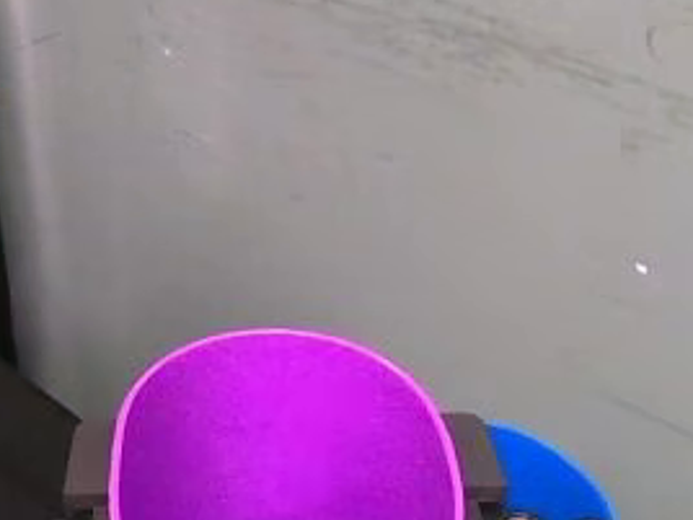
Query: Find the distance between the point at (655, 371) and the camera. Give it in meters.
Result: 0.605 m
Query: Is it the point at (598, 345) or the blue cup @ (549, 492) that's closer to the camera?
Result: The blue cup @ (549, 492)
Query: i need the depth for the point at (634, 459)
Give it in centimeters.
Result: 64.0 cm
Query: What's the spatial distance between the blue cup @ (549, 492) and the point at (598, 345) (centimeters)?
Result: 41.5 cm
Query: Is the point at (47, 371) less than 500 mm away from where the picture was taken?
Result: No
